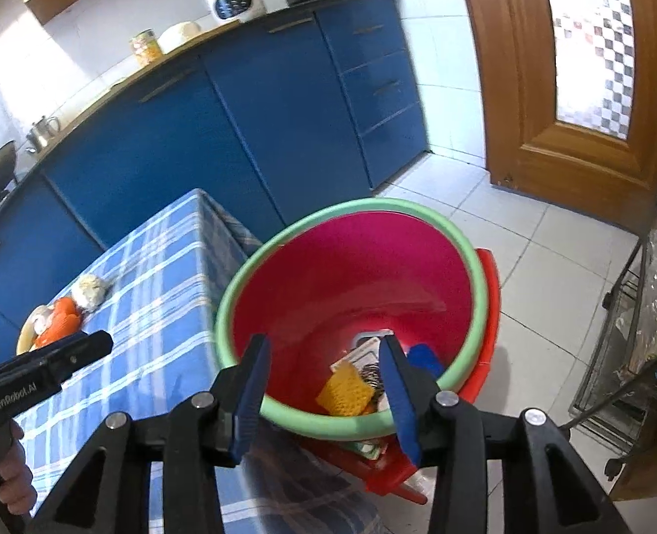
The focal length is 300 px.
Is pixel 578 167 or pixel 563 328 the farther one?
pixel 578 167

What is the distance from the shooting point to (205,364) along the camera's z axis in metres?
0.228

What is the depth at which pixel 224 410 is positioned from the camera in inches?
2.86

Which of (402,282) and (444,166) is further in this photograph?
(444,166)

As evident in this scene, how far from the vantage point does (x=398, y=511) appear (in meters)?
0.486

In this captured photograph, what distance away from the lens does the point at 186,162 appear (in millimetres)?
674

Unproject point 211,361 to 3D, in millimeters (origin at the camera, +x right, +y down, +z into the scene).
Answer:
(-97, 78, 230)

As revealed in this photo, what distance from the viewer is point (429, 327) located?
37.7 centimetres

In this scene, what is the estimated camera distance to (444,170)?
117.6cm

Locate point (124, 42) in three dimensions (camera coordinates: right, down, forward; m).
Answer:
(-0.769, -0.842, 0.702)

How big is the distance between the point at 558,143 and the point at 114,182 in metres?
1.251

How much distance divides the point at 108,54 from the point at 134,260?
0.982 m

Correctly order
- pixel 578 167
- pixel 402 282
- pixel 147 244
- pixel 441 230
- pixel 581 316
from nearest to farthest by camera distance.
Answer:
pixel 441 230 < pixel 402 282 < pixel 147 244 < pixel 581 316 < pixel 578 167

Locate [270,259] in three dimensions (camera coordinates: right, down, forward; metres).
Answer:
(-0.065, -0.008, 0.337)

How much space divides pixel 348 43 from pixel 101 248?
3.091 ft

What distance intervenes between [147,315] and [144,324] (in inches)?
0.51

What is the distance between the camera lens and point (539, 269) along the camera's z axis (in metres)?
0.749

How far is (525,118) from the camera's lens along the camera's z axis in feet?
2.362

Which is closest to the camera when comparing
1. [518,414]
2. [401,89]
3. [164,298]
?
[164,298]

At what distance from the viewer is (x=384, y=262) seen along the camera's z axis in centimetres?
36.8

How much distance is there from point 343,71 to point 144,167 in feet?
2.182

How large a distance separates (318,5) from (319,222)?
781mm

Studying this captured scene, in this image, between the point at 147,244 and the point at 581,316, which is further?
the point at 581,316
